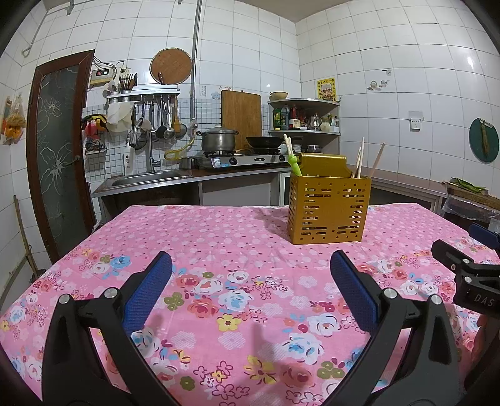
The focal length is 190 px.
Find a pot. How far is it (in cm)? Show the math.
Location: (217, 138)
Edges: (217, 126), (218, 151)
Size in the image = sqrt((218 - 217)^2 + (151 - 126)^2) = 25 px
Actual size: about 16.9 cm
Distance from the camera = focal length * actual size / size in the image = 190 * 16.9 / 25 = 128.4 cm
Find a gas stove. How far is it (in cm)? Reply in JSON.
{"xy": [222, 161], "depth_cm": 116.9}
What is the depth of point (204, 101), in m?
1.482
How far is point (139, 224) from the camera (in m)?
0.411
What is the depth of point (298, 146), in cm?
194.3
